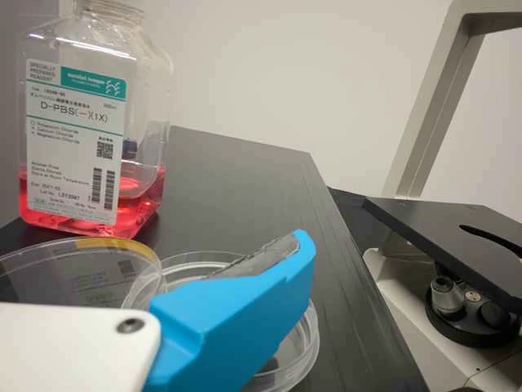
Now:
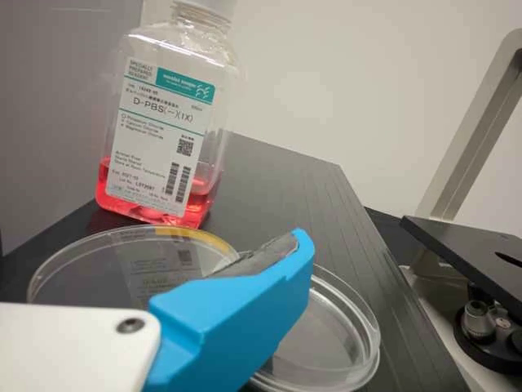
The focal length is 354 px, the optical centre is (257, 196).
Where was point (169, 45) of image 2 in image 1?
[69, 41]
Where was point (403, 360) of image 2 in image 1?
[351, 351]
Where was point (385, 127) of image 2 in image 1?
[357, 110]
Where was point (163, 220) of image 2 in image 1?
[99, 231]
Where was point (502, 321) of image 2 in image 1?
[471, 294]
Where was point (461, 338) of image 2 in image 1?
[432, 316]
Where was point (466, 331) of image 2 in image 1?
[436, 308]
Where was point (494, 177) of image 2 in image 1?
[471, 149]
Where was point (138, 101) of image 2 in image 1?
[45, 105]
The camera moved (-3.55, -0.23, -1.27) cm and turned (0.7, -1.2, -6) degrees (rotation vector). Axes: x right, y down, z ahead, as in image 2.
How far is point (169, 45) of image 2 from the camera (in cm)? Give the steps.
Match in image 1: (69, 41)
Lens distortion: small
Corrected for the turn = (69, 41) rotated by (-0.7, 1.2, 6) degrees = (96, 30)
Disparity in x = 96 - 169 = -73 px
Pixels from centre = 96 - 257 = -161 px
Depth = (focal length · move right - pixels from centre · move ahead) / disparity = (354 · (-3.55) - (-161) · (-1.27)) / (-73) = (-1256.7 - 204.47) / (-73) = -1461.17 / (-73) = 20.0 cm
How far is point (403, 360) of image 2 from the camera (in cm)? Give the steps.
Match in image 1: (351, 351)
Lens distortion: small
Corrected for the turn = (351, 351) rotated by (-0.7, 1.2, 6) degrees = (342, 367)
Disparity in x = 342 - 403 = -61 px
Pixels from centre = 342 - 257 = 85 px
Depth = (focal length · move right - pixels from centre · move ahead) / disparity = (354 · (-3.55) - 85 · (-1.27)) / (-61) = (-1256.7 - (-107.95)) / (-61) = -1148.75 / (-61) = 18.8 cm
